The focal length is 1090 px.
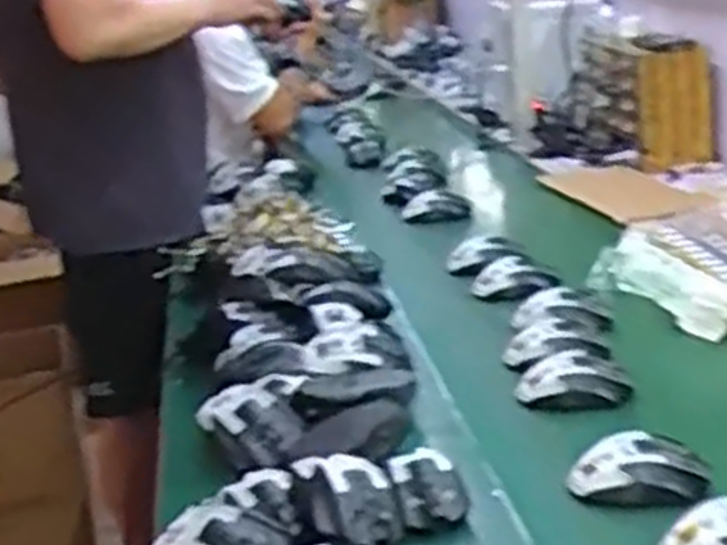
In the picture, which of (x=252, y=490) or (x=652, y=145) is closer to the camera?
(x=252, y=490)

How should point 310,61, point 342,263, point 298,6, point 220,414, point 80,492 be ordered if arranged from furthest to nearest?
point 310,61 > point 80,492 > point 298,6 > point 342,263 > point 220,414

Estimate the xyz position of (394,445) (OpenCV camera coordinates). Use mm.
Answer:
(29, 159, 1012)

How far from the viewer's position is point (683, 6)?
2.165 metres

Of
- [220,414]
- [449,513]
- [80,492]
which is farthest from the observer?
[80,492]

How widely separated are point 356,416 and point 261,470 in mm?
126

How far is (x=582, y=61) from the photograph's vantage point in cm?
224.4

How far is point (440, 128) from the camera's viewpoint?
9.404 ft

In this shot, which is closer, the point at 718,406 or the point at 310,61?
the point at 718,406

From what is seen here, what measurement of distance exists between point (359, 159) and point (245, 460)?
1.352 m

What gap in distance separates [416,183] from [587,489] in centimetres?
113.3

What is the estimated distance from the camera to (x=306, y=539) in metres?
0.851

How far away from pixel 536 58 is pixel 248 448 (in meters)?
1.444

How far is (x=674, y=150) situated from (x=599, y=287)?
2.243 ft

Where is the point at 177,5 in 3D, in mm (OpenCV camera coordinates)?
(-259, -373, 1512)

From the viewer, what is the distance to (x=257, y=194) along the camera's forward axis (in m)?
1.894

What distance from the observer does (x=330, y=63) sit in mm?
2780

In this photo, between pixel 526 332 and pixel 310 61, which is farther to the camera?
pixel 310 61

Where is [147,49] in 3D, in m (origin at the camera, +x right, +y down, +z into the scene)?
(-0.325, -0.335, 1.628)

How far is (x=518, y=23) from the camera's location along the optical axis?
224.8 cm

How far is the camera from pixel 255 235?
169.1cm

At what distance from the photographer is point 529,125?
7.682ft

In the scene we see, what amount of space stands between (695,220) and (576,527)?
0.757m
